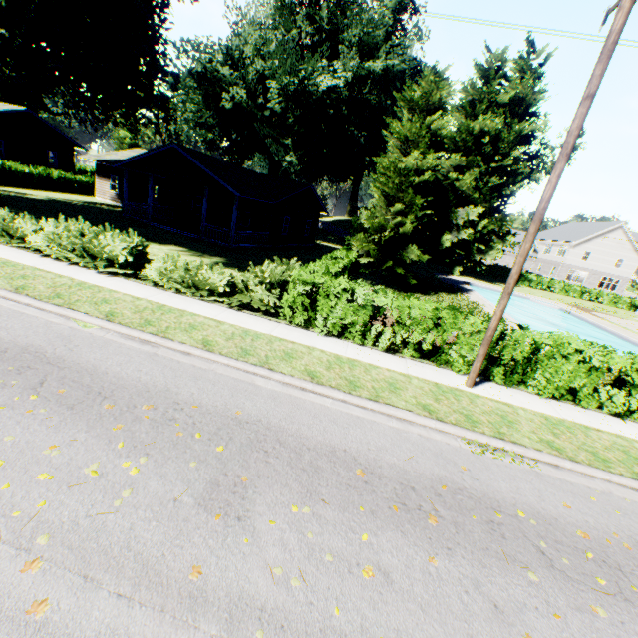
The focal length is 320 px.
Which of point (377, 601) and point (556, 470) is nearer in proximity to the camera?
point (377, 601)

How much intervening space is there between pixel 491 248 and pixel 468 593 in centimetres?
3928

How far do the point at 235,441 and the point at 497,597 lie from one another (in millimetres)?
3846

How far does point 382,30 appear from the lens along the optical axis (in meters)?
30.5

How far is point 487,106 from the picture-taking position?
34.4m

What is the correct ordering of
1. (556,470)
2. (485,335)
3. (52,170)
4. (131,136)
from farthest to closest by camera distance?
(131,136) > (52,170) > (485,335) > (556,470)

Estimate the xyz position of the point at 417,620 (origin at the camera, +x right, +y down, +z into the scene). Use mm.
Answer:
(997, 3061, 3238)

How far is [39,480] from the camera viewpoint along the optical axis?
375 centimetres

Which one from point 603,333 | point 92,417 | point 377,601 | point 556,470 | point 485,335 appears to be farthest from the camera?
point 603,333

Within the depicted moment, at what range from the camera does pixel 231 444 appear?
16.3ft

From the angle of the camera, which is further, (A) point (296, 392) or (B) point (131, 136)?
(B) point (131, 136)

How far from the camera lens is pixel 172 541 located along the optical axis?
3.44m

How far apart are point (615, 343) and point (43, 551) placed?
32.8 meters

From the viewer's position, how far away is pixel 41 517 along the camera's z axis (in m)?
3.38

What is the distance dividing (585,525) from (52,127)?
46895 millimetres

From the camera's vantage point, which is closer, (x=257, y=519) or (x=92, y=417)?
(x=257, y=519)

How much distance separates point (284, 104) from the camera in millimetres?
31000

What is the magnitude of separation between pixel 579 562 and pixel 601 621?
0.76 m

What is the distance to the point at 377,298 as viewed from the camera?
31.1 feet

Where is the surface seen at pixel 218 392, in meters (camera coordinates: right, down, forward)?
(-1.94, 1.42, 6.18)

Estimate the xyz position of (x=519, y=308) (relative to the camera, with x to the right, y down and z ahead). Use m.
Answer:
(21.29, -1.11, 33.81)

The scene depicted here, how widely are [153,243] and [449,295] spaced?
63.6ft

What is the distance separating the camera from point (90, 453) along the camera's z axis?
4.25 metres
